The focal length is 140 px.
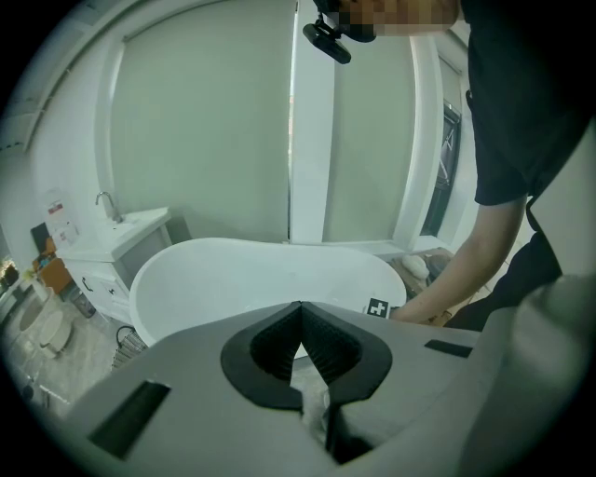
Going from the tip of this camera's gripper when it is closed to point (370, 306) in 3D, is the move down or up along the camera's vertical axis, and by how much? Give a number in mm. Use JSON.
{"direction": "down", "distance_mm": 139}

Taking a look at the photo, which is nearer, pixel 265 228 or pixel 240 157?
pixel 240 157

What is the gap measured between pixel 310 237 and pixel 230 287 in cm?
60.0

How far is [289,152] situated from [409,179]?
0.99m

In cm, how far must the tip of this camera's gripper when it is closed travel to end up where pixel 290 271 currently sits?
81.5

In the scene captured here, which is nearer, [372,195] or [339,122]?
[339,122]

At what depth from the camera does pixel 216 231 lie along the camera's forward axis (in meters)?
1.04

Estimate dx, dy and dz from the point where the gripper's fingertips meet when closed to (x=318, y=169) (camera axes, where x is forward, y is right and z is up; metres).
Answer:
(0.635, 0.100, 0.429)

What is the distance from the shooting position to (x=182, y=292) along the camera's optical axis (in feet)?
1.71

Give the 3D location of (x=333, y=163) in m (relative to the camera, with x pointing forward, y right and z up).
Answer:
(0.877, 0.230, 0.489)

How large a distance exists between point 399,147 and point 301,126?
2.532 ft

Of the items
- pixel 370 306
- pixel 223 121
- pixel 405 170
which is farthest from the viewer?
pixel 405 170

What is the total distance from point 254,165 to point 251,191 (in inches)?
7.02

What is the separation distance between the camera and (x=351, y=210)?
1.05m

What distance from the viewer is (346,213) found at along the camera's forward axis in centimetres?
106.0

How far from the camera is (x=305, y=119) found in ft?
2.06

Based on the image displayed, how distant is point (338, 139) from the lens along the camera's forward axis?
0.80 m

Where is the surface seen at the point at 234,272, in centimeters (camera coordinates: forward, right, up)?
(79.9, -40.0, -22.6)

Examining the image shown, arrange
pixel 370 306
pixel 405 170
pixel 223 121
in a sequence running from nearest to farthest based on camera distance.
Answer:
pixel 370 306 → pixel 223 121 → pixel 405 170

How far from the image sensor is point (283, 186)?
930 millimetres

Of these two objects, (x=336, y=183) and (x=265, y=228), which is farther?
(x=265, y=228)

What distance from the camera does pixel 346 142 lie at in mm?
809

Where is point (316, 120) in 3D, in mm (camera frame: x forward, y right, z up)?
(625, 87, 614)

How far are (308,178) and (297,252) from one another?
0.46m

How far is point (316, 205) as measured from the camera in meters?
0.84

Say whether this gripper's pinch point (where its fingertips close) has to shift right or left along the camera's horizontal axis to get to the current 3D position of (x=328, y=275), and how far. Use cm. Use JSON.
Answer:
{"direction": "right", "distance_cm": 17.9}

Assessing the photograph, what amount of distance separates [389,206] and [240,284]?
127.4 centimetres
